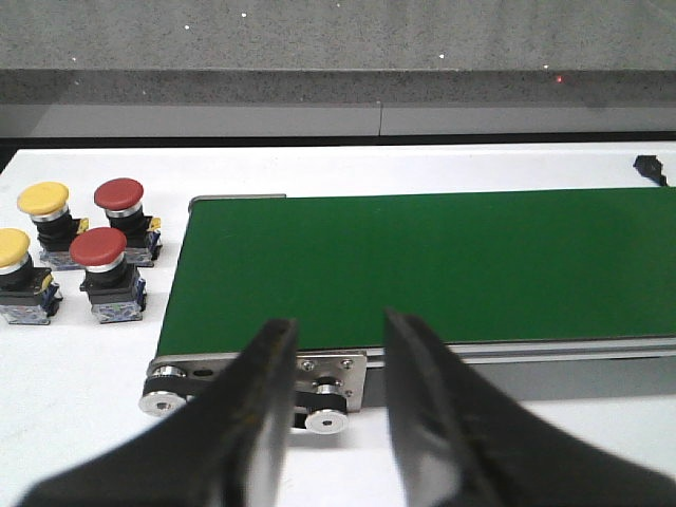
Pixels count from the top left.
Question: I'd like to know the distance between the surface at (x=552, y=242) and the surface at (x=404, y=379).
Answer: 12.8 inches

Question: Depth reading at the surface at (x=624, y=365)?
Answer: 13.7 inches

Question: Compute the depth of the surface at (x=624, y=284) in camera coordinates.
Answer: 14.2 inches

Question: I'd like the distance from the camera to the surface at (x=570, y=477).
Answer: 2.4 inches

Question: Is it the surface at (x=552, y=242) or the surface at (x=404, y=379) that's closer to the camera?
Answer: the surface at (x=404, y=379)

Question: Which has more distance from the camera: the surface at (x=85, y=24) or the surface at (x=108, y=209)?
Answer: the surface at (x=85, y=24)

